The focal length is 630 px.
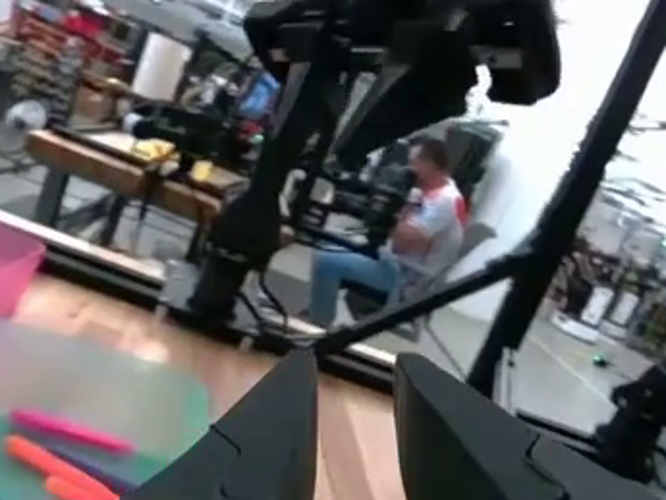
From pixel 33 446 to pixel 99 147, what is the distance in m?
1.405

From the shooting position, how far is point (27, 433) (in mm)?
391

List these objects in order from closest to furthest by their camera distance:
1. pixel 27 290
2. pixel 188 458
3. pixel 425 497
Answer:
1. pixel 188 458
2. pixel 425 497
3. pixel 27 290

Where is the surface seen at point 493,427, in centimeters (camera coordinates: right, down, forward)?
(2.0, 2.2, 7.7)

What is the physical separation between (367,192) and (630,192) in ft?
8.171

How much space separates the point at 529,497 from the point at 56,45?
4516mm

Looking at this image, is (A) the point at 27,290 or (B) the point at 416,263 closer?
(A) the point at 27,290

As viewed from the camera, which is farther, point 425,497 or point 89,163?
point 89,163

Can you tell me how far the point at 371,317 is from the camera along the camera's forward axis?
82.8 centimetres

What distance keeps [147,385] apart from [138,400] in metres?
0.014

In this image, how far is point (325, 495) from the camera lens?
466mm

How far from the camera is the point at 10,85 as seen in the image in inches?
162.48

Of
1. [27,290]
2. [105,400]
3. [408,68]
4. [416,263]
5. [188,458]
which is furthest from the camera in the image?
[416,263]

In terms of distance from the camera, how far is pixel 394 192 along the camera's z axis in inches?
106.11

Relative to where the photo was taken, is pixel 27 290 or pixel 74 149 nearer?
pixel 27 290

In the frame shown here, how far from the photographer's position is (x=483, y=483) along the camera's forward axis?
6.8 centimetres

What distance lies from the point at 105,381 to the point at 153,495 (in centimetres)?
41.3

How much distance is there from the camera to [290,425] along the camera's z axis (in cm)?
7.5

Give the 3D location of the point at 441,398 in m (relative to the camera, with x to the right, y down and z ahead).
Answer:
(0.015, 0.021, 0.086)

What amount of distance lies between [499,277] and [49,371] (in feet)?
1.805

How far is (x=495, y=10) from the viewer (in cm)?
30.5

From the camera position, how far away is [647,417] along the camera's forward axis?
2.815 ft

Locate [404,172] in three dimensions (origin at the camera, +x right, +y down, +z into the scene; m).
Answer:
(0.308, -0.335, 2.770)
